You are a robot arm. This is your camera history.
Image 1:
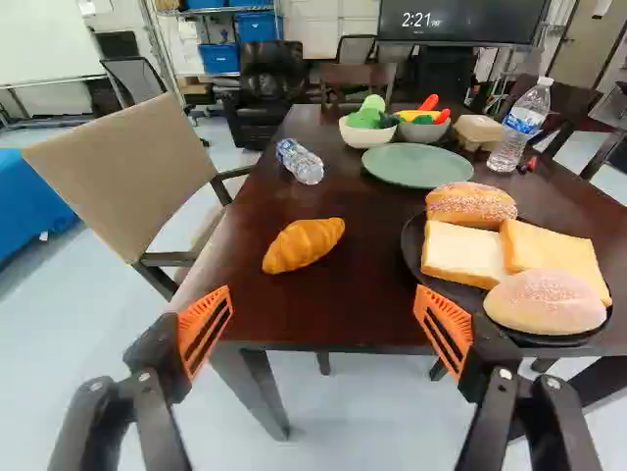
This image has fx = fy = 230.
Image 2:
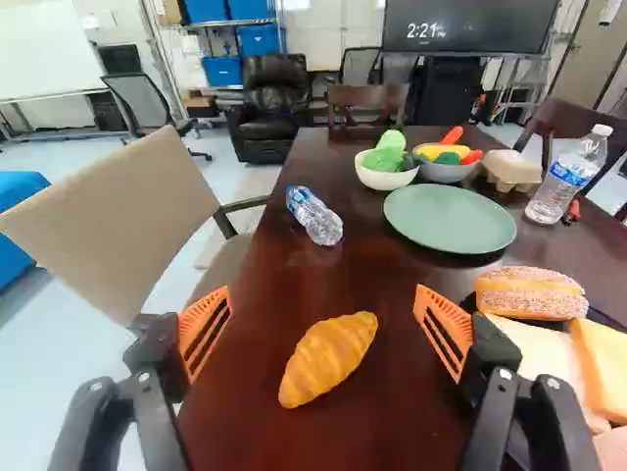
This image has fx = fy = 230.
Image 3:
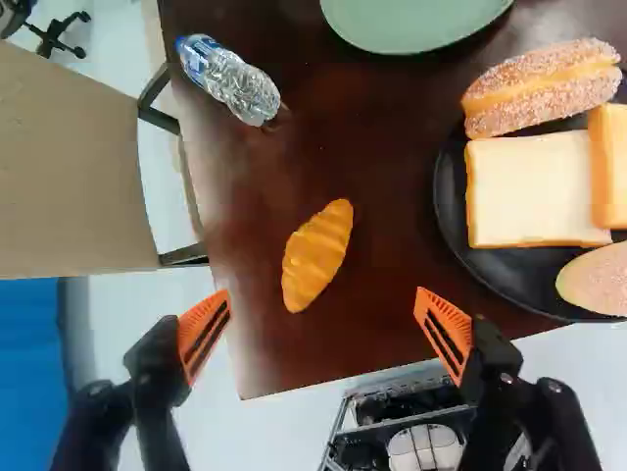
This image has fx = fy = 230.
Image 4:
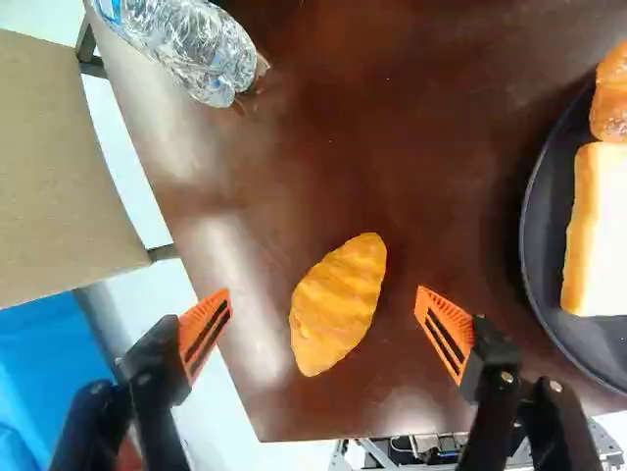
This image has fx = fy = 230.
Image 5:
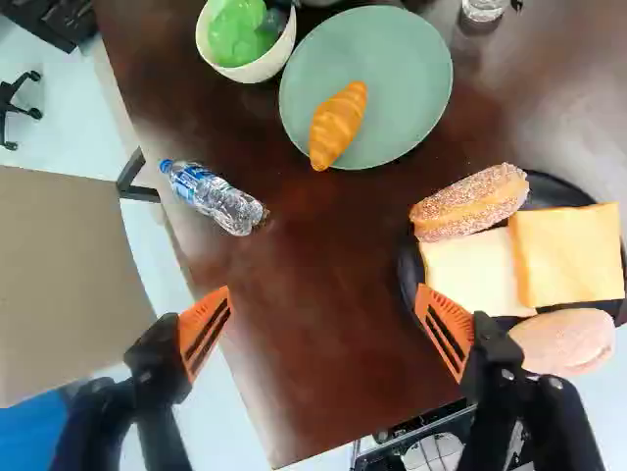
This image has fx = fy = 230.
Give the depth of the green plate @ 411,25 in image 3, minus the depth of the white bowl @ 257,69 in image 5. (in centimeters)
-7.4 centimetres
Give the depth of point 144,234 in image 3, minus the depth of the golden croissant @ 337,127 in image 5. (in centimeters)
21.2 centimetres
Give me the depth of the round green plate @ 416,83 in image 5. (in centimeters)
Approx. 33.9 centimetres
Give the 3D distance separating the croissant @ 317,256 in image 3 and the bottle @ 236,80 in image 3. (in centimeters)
Approx. 24.4 centimetres
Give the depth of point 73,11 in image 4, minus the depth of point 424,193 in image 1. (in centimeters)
66.6 centimetres
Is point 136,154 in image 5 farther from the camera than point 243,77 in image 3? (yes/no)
Yes
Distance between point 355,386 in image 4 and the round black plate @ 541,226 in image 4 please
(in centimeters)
Approx. 20.0 centimetres
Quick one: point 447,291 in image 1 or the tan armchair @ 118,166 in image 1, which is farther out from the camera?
The tan armchair @ 118,166 in image 1
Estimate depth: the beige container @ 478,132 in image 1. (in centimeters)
Approx. 62.5 centimetres
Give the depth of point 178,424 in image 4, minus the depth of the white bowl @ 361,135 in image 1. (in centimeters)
90.0 centimetres
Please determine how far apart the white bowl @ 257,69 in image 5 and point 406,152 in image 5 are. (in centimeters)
Approx. 25.9 centimetres
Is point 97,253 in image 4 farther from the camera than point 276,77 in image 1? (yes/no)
No
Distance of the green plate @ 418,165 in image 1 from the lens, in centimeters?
Approx. 57.4 centimetres
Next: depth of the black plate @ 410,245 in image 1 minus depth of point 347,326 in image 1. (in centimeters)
Approx. 9.3 centimetres
